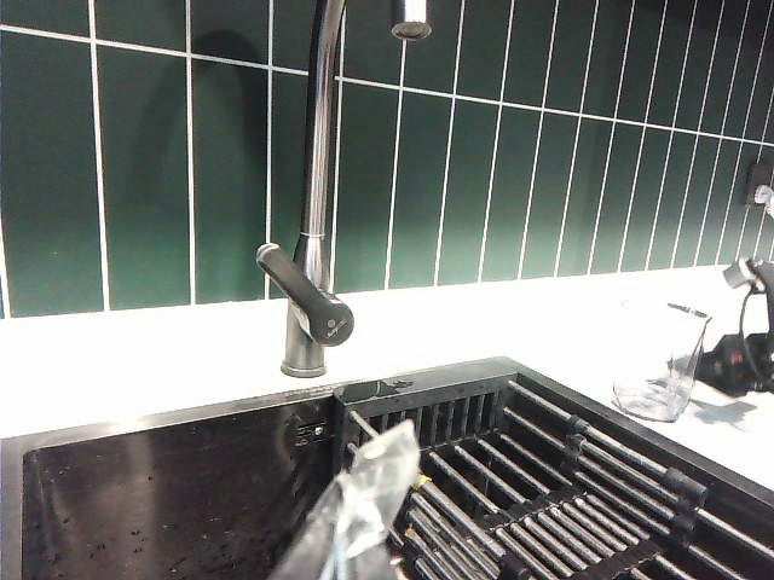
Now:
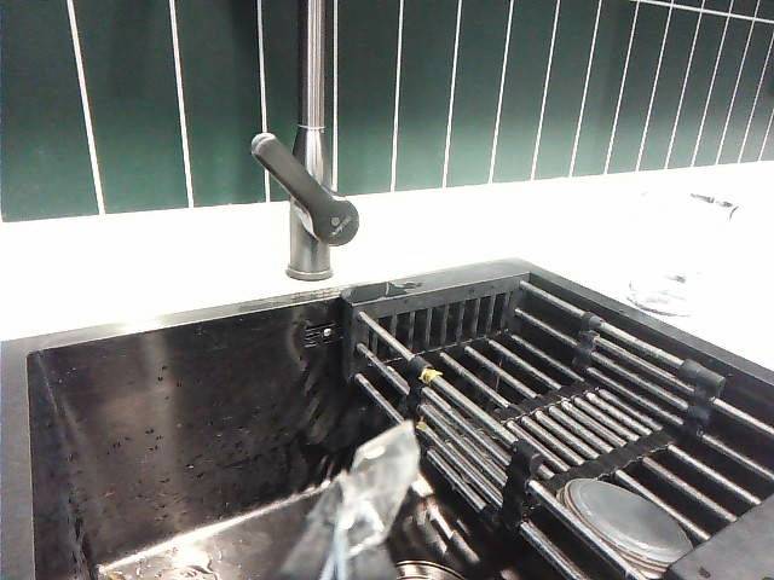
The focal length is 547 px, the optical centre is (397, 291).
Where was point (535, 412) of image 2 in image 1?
[524, 519]
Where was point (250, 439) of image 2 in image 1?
[236, 542]
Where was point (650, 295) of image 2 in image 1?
[633, 399]
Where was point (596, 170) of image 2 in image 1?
[580, 271]
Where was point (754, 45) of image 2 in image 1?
[722, 159]
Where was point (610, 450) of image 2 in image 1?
[598, 560]
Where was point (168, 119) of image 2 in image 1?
[178, 224]
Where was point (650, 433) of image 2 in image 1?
[637, 542]
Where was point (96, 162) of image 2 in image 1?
[106, 262]
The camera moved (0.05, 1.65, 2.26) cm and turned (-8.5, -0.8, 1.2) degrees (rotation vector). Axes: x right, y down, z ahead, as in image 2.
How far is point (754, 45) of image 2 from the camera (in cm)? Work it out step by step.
Same point in image 1: (722, 159)
Lens distortion: small
Corrected for the turn = (722, 159) rotated by (8.5, 0.8, -1.2) degrees = (745, 60)
Shift in y = 60 - 45 = 15 px
Pixels from centre = 60 - 291 = -231 px
Depth = (focal length × move down - pixels from centre × move ahead) / shift = (547 × 1.65 - (-231) × 2.26) / 15 = (902.55 - (-522.06)) / 15 = 1424.61 / 15 = 95.0 cm
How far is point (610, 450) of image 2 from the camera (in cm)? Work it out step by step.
Same point in image 1: (598, 560)
Lens distortion: small
Corrected for the turn = (598, 560) rotated by (8.5, 0.8, -1.2) degrees = (599, 462)
Shift in y = 462 - 450 = 12 px
Pixels from centre = 462 - 291 = 171 px
Depth = (focal length × move down - pixels from centre × move ahead) / shift = (547 × 1.65 - 171 × 2.26) / 12 = (902.55 - 386.46) / 12 = 516.09 / 12 = 43.0 cm
